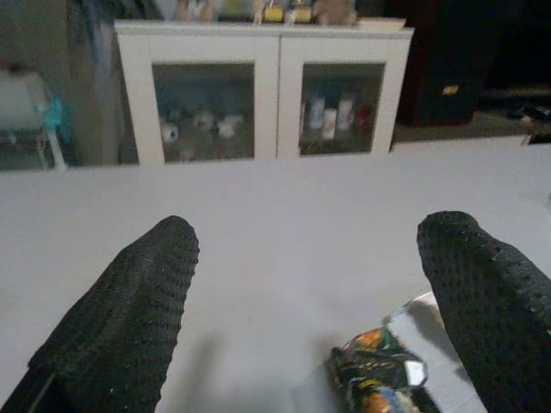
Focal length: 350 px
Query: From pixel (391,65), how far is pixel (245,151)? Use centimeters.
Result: 44.0 centimeters.
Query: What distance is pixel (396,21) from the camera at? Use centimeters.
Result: 89.0 centimeters.
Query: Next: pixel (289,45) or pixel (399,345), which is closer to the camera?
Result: Pixel (399,345).
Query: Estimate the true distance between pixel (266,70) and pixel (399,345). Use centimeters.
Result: 75.4 centimeters.
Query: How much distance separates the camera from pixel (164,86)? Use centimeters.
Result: 82.1 centimeters.
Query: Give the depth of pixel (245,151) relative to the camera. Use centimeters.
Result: 94.4 centimeters.
